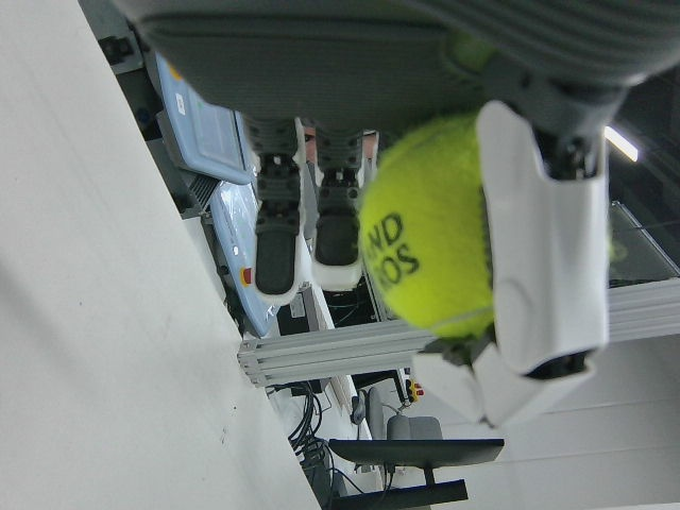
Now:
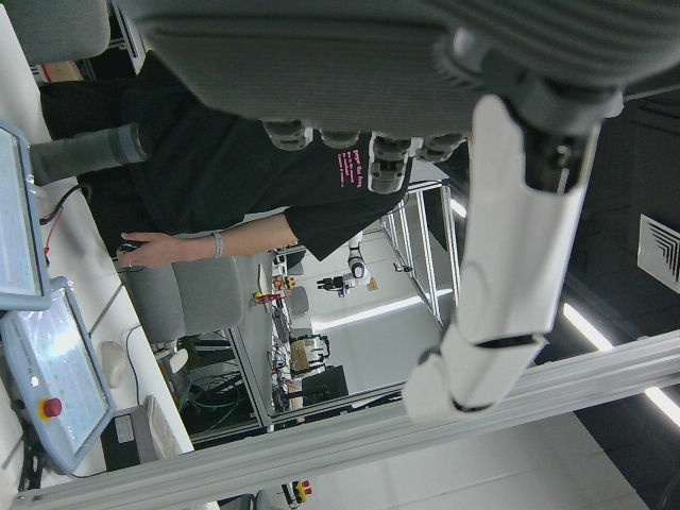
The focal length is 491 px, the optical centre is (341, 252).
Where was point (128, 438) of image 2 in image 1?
[300, 314]
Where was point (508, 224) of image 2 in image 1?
moved
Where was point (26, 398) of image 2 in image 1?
[230, 265]
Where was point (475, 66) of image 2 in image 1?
on the gripper
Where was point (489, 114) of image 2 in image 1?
on the gripper
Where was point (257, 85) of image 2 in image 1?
on the gripper
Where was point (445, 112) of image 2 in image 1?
on the gripper
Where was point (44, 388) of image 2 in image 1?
[242, 257]
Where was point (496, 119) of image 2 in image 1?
on the gripper
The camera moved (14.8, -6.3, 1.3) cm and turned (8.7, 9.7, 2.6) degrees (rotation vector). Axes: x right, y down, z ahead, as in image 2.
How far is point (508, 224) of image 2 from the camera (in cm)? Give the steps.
Same point in image 1: it moved, so can't triangulate
Estimated depth ≈ 8.7 cm
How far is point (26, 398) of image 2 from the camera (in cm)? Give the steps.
Same point in image 1: (230, 265)
Lens distortion: small
Without the rotation = (230, 265) rotated by (-8.7, -9.7, -2.6) degrees = (138, 351)
Shift in x = 138 - 26 = 112 px
Pixels from centre = 138 - 341 = -203 px
Depth = (focal length × move right - pixels from centre × move ahead) / shift = (491 × 14.8 - (-203) × 1.3) / 112 = (7266.8 - (-263.9)) / 112 = 7530.7 / 112 = 67.2 cm
